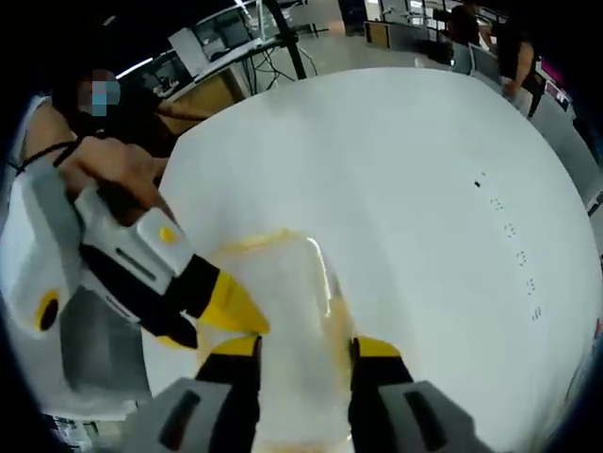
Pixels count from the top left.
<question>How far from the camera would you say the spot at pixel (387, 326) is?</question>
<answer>About 6.6 inches</answer>
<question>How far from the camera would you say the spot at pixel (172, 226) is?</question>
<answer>About 3.2 inches</answer>
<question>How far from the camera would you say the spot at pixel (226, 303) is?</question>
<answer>About 3.6 inches</answer>
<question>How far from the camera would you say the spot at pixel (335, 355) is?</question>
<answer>About 6.6 inches</answer>
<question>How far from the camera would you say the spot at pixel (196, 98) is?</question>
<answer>About 49.8 inches</answer>
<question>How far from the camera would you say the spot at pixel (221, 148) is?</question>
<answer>About 14.0 inches</answer>
